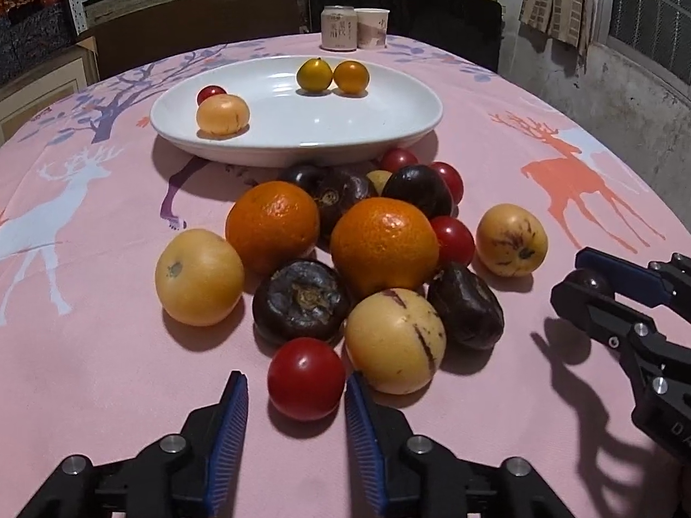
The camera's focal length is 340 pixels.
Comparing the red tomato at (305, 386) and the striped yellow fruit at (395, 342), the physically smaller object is the red tomato.
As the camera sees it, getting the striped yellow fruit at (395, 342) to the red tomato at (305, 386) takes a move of 31 mm to the left, 14 mm down and 4 mm back.
